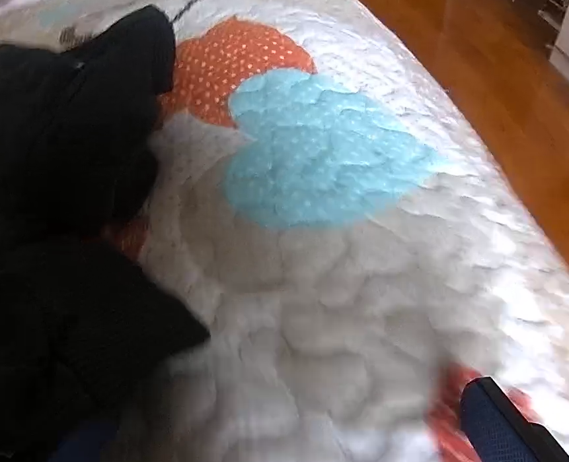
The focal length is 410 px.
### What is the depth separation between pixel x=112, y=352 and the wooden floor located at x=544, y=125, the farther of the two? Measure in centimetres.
91.6 centimetres.

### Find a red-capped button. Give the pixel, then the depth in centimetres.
Can't see any red-capped button.

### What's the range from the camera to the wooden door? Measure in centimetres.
Wooden door not visible.

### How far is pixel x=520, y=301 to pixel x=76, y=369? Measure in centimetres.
15.5 centimetres.

